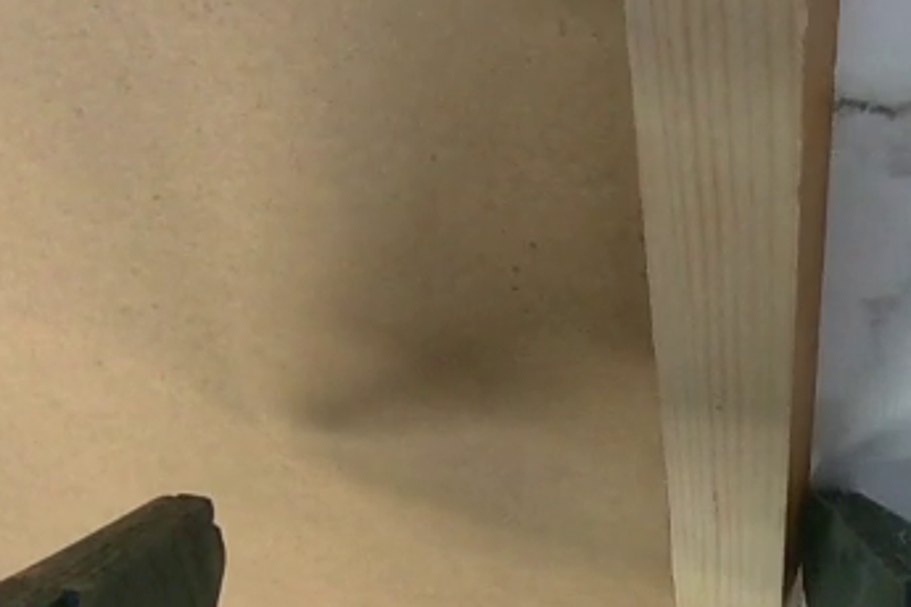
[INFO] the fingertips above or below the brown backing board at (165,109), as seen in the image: Below
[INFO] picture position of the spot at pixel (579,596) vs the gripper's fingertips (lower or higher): Lower
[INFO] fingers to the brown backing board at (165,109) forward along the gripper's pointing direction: 37 mm
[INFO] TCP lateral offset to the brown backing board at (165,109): Left: 46 mm
